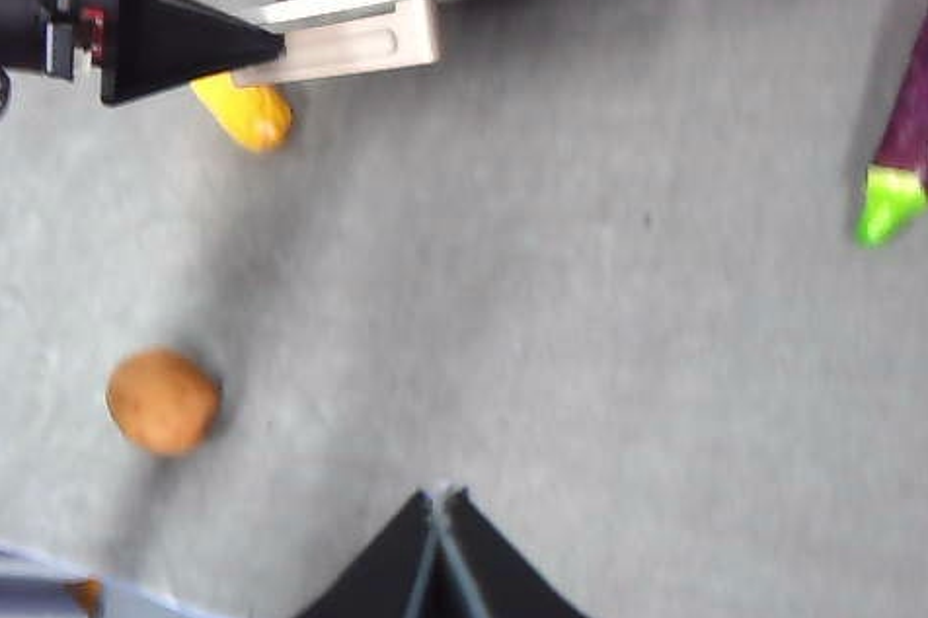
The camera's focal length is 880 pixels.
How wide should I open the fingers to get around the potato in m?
Approximately 0.078 metres.
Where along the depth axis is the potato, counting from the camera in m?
About 0.561 metres.
